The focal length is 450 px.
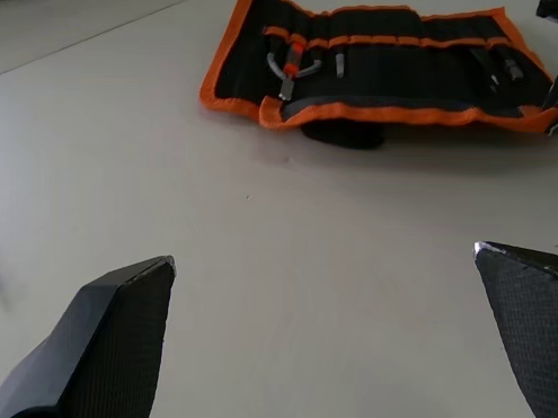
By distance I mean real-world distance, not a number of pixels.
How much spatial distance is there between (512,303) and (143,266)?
75 mm

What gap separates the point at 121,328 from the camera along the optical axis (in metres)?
0.07

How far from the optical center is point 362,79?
0.27 m

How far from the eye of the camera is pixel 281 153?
0.24 metres

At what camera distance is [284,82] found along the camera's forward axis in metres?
0.27

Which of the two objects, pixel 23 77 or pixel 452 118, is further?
pixel 23 77

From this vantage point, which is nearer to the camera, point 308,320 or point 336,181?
point 308,320

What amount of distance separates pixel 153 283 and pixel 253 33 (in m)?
0.26

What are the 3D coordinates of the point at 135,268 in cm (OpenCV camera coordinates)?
(-2.9, 1.2, 9.1)

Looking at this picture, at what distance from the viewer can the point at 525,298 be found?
0.08 m

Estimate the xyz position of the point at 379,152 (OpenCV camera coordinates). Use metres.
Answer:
(0.053, -0.030, 0.237)

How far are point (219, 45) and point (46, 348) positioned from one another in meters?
0.27

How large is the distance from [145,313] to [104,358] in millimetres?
19

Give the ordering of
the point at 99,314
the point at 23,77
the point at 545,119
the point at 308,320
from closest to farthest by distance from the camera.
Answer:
the point at 99,314 < the point at 308,320 < the point at 545,119 < the point at 23,77

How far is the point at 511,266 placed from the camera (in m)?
0.09

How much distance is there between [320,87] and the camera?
0.27 m

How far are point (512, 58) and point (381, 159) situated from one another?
5.10 inches

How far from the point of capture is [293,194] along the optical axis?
0.702 feet

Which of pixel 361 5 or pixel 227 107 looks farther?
pixel 361 5

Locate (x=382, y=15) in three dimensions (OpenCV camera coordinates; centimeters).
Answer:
(7.7, -14.4, 33.1)

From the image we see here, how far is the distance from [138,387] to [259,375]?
0.07 meters

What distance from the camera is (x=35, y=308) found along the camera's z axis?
165 millimetres

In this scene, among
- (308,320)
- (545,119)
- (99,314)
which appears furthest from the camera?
(545,119)
